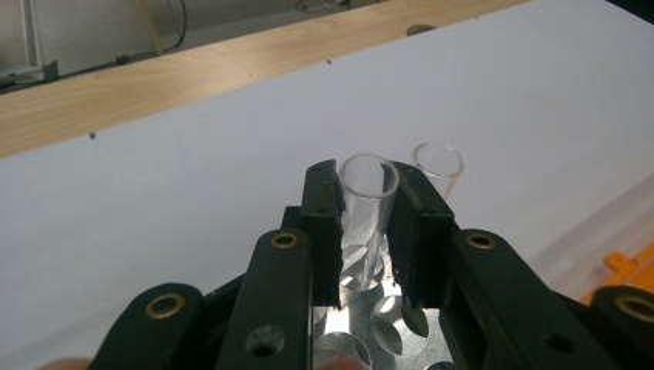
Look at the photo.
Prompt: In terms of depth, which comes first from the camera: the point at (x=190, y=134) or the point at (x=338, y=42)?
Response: The point at (x=190, y=134)

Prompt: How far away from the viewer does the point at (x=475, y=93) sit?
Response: 30.0 cm

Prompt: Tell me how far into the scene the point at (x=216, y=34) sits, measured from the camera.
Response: 152.7 cm

